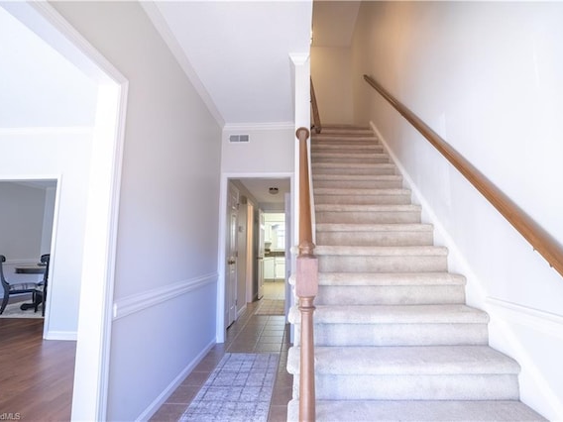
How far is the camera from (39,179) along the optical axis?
4118mm

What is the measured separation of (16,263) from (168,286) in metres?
6.89

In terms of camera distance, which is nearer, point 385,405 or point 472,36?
point 385,405

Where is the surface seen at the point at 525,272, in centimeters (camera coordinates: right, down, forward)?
(118, 30, 131)

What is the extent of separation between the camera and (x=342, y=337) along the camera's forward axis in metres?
1.63

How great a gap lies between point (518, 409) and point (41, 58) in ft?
13.4

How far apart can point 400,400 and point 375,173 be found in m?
2.37

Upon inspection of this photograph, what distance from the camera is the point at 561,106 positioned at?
1119 millimetres

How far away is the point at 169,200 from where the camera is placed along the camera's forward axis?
248 cm

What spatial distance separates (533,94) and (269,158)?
119 inches

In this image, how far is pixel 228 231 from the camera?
13.8 ft

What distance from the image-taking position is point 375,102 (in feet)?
13.9

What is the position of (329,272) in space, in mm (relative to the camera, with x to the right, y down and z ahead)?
(352, 448, 2047)

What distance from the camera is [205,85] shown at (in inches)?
122

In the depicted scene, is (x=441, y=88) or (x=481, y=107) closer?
(x=481, y=107)

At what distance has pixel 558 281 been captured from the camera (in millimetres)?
1145

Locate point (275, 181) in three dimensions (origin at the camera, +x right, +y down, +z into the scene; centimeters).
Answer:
(-11, -55, 539)

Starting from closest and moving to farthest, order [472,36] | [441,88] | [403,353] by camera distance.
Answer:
[403,353]
[472,36]
[441,88]

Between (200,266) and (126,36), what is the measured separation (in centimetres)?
221

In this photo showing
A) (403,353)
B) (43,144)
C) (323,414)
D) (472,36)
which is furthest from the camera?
(43,144)

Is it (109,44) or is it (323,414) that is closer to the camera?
(323,414)

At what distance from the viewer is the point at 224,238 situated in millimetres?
3952

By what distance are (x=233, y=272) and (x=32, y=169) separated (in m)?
3.16
